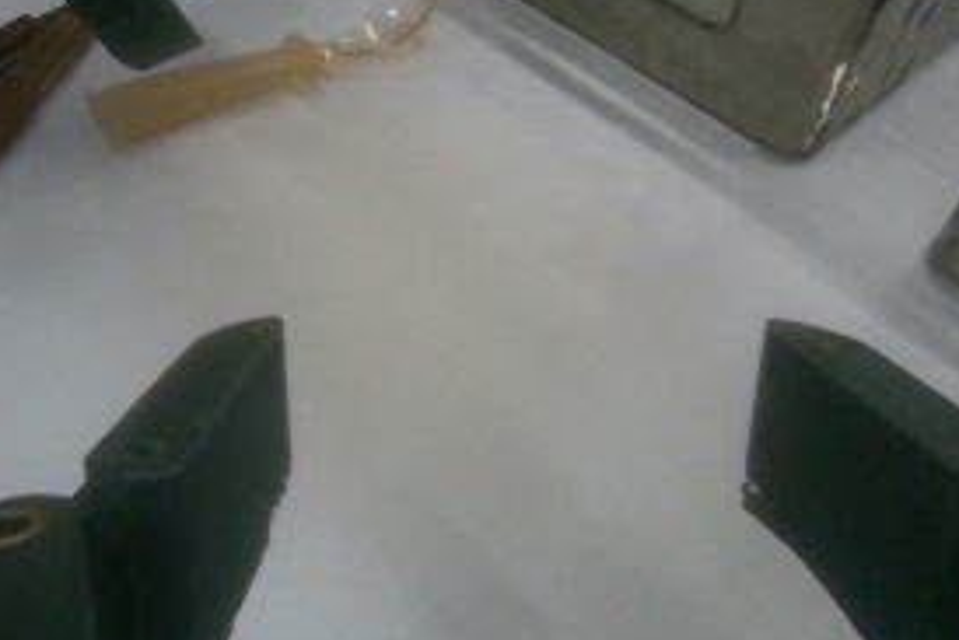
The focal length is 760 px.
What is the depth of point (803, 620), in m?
0.16
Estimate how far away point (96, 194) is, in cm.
24.7
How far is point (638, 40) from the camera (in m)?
0.26
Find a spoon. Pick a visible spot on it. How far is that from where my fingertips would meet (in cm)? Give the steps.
Where the fingertips would meet: pixel (510, 359), depth ≈ 11.2 cm
Spoon: pixel (155, 103), depth ≈ 25.4 cm
Ahead = object depth - fingertip depth = 25.4 - 11.2 = 14.2 cm
Right of the fingertips ≈ -10.8 cm
Down from the fingertips ≈ -7.8 cm
Total distance = √(ahead² + right² + down²) = √(14.2² + (-10.8)² + (-7.8)²) = 19.5 cm
